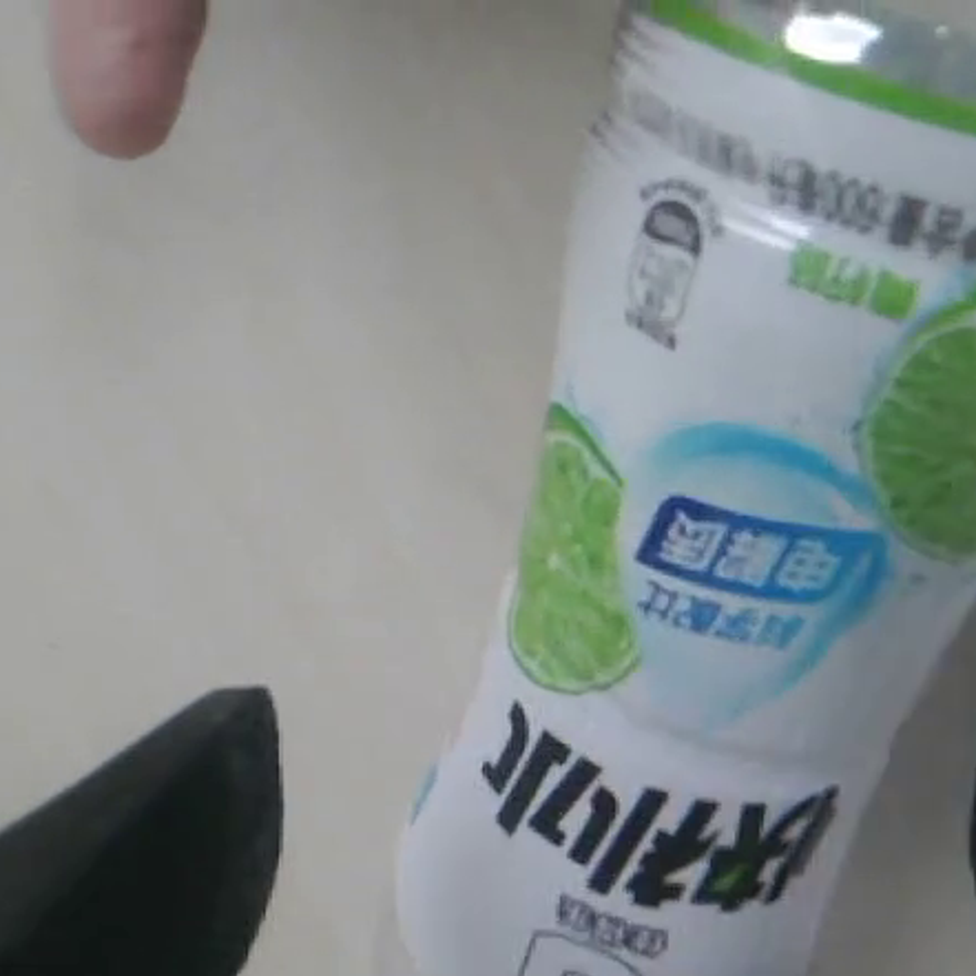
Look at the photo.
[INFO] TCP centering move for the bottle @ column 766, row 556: Right: 13 millimetres and up: 23 millimetres
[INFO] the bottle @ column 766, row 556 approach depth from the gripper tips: 6 millimetres
